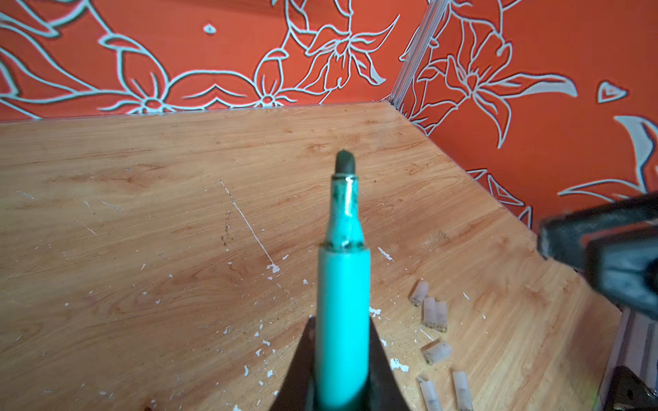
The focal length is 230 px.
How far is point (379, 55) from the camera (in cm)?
67.1
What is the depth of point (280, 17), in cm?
47.2
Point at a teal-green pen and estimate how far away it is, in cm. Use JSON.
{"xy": [343, 261], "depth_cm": 6.0}
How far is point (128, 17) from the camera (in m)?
0.361
